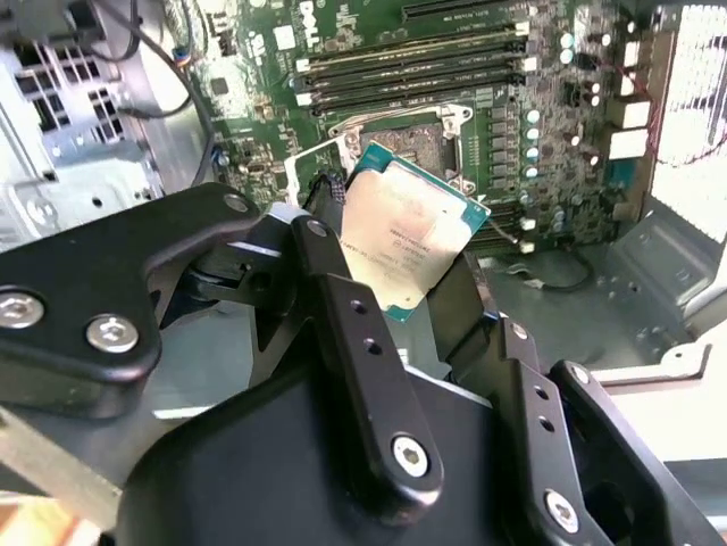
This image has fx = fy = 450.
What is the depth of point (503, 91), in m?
0.31
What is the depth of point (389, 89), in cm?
31.0
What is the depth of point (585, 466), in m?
0.10
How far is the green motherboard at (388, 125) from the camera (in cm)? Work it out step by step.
Actual size ≈ 27.8 cm
Edge pixels: (215, 125), (602, 125)
Apparent size = 602 − 215 = 387 px
Depth = focal length × actual size / apparent size = 450 × 27.8 / 387 = 32.3 cm
